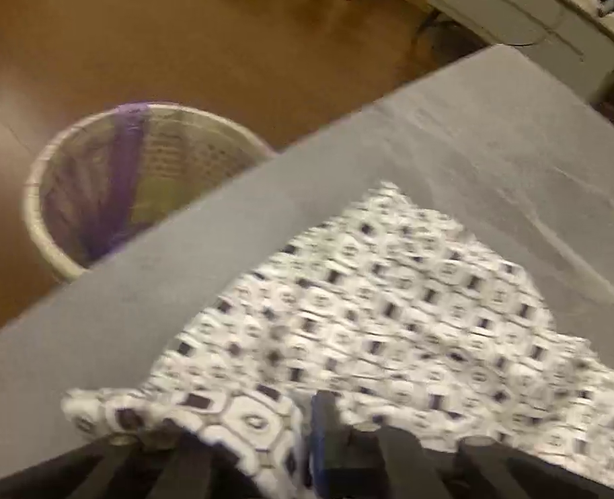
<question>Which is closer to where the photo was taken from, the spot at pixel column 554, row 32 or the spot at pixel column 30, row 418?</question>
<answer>The nearer one is the spot at pixel column 30, row 418.</answer>
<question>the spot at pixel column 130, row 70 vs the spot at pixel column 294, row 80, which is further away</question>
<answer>My answer is the spot at pixel column 294, row 80.</answer>
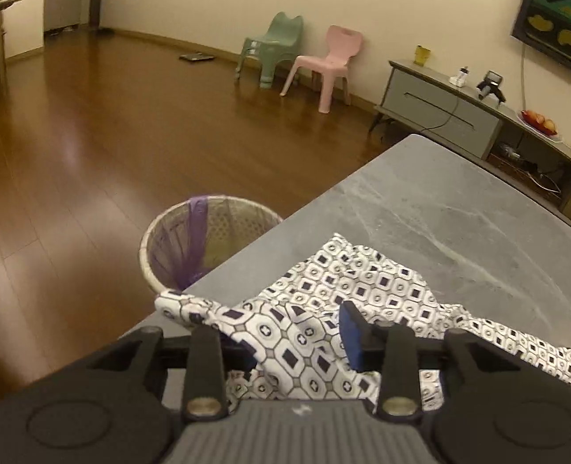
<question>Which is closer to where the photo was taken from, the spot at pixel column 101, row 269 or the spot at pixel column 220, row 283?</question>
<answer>The nearer one is the spot at pixel column 220, row 283.</answer>
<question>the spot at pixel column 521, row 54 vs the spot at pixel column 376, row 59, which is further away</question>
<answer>My answer is the spot at pixel column 376, row 59.</answer>
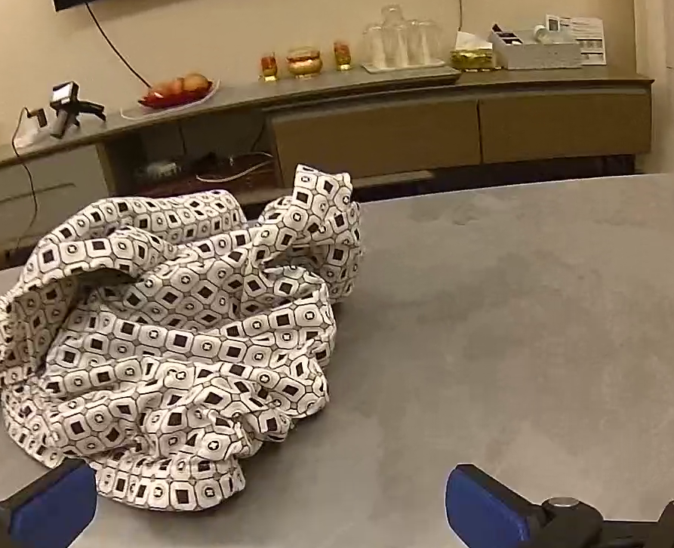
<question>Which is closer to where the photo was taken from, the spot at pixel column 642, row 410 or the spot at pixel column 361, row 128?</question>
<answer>The nearer one is the spot at pixel column 642, row 410.</answer>
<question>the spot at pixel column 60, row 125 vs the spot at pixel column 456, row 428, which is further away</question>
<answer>My answer is the spot at pixel column 60, row 125.</answer>
